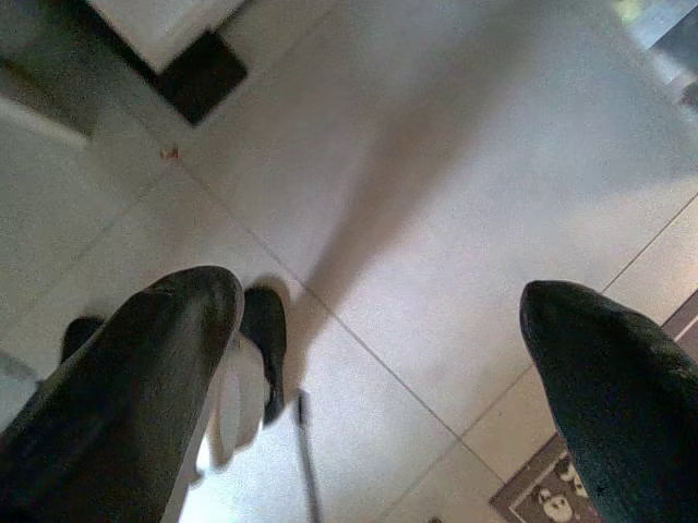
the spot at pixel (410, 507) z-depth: 65.1 cm
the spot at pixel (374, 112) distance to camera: 62.0 cm
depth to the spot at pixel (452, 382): 64.8 cm
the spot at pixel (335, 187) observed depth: 62.7 cm
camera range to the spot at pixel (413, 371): 64.5 cm
